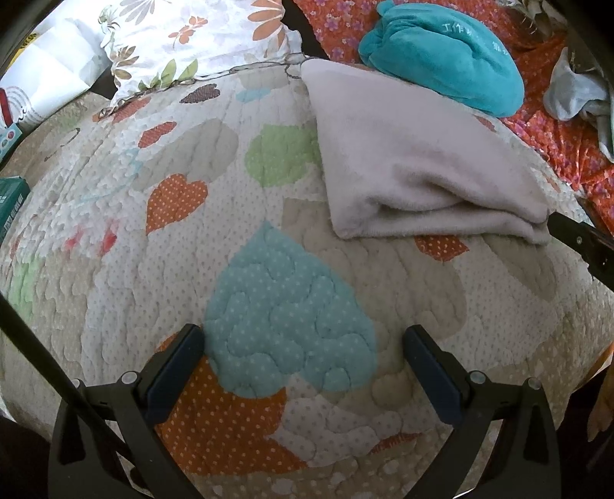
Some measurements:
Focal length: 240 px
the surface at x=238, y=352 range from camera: 4.0 inches
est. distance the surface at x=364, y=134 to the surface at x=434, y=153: 1.9 inches
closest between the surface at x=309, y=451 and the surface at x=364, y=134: the surface at x=309, y=451
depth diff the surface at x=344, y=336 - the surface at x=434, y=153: -0.9 inches
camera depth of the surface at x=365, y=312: 4.4 inches
